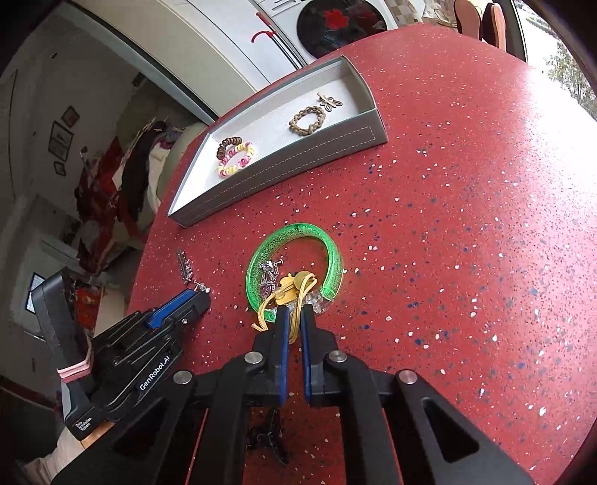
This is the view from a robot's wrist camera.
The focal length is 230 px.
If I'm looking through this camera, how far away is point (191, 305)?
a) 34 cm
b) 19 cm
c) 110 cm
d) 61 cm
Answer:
b
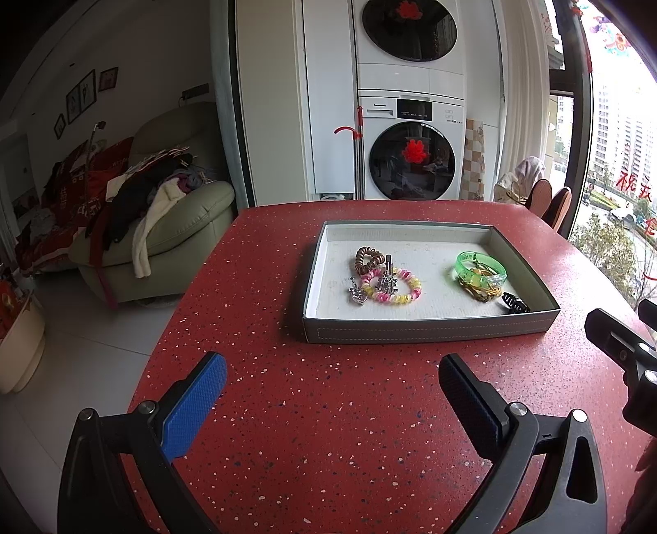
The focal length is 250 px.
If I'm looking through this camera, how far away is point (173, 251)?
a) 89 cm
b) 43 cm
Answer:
a
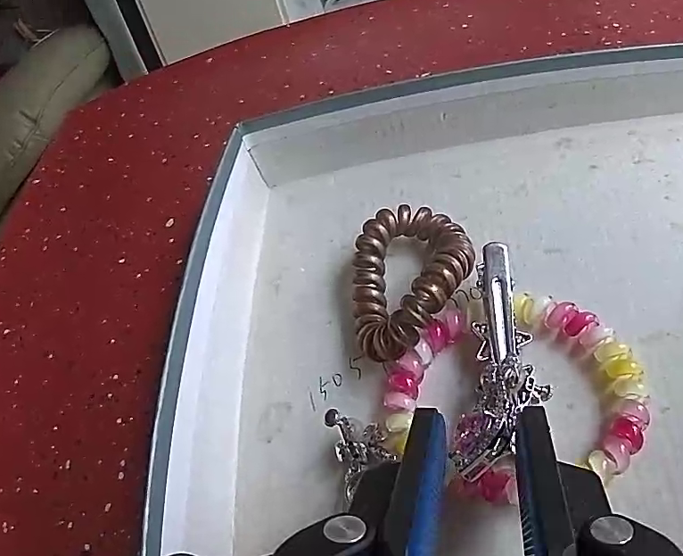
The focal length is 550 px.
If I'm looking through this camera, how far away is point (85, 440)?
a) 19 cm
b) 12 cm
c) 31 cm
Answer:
a
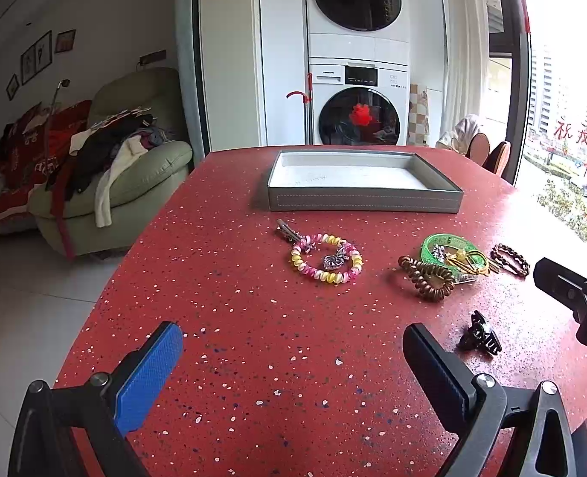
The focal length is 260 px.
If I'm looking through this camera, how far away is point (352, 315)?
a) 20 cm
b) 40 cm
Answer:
a
